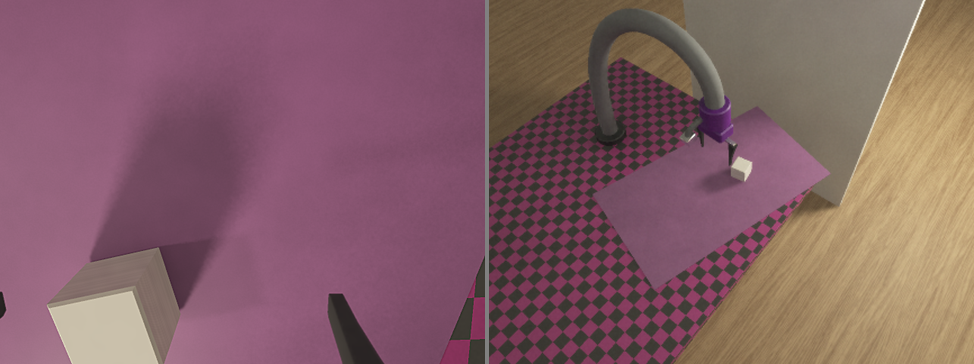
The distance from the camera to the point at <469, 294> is 0.205 m.
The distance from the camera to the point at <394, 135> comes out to 0.182 m.
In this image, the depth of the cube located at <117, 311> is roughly 0.164 m.
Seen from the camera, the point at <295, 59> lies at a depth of 0.175 m.
